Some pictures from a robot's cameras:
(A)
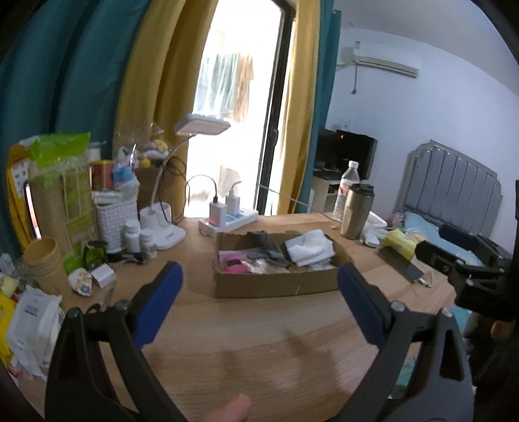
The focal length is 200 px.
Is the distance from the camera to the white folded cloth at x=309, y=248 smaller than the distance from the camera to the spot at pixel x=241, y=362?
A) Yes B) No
B)
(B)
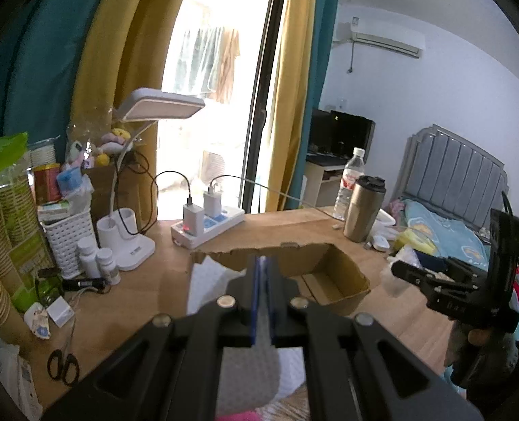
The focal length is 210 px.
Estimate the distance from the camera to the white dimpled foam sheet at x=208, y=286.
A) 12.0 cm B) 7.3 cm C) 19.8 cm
A)
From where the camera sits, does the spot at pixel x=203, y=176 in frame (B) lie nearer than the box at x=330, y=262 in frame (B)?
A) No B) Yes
A)
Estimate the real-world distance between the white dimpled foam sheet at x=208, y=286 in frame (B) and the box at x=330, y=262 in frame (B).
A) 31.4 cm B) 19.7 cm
A)
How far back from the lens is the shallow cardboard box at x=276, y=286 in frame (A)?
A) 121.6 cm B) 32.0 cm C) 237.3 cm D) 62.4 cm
B)
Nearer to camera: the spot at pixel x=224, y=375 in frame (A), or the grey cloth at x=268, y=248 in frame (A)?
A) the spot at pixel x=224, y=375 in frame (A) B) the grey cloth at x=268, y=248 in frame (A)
A)
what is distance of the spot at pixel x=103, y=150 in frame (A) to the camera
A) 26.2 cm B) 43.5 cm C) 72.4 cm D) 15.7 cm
B)
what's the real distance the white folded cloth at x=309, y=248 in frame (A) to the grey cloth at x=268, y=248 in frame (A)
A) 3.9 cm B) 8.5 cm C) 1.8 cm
B)
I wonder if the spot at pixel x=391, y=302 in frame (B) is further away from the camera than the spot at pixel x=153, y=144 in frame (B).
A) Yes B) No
B)
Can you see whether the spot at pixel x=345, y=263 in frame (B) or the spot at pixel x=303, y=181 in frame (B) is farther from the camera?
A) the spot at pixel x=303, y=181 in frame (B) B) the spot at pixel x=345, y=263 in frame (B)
A)
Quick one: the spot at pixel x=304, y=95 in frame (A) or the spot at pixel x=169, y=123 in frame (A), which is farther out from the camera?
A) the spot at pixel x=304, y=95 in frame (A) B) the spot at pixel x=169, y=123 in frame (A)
A)
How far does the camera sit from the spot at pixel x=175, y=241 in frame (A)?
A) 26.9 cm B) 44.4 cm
B)
